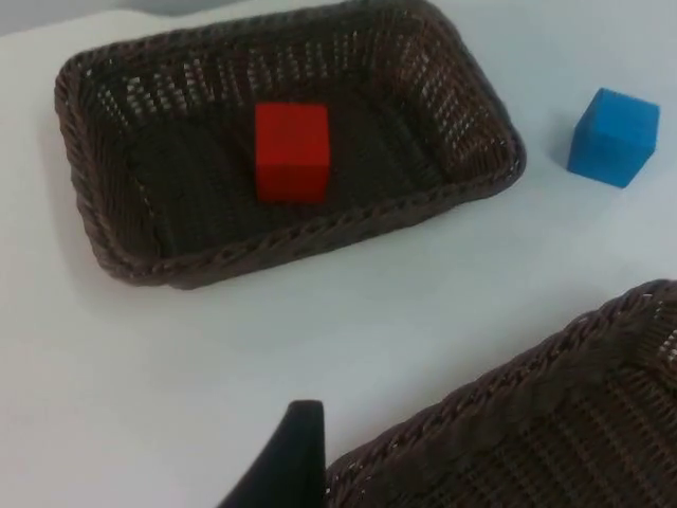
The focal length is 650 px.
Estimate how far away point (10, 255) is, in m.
0.451
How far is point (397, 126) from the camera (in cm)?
51.9
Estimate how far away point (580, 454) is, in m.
0.411
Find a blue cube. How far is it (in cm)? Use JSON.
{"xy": [617, 131], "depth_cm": 49.3}
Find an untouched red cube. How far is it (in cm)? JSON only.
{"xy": [292, 131], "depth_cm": 43.8}
